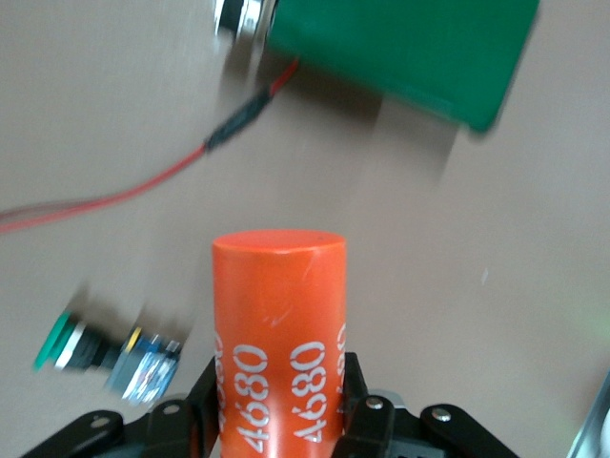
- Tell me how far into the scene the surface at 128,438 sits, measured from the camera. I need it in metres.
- It's about 0.107 m away.
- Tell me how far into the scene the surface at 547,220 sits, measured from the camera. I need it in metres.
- It's about 0.345 m away.
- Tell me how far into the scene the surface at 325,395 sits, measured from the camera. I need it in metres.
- It's about 0.115 m away.
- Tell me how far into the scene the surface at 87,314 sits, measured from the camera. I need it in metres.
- It's about 0.265 m away.
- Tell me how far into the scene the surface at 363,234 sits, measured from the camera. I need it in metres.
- It's about 0.303 m away.
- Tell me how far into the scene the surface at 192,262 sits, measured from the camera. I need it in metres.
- It's about 0.275 m away.
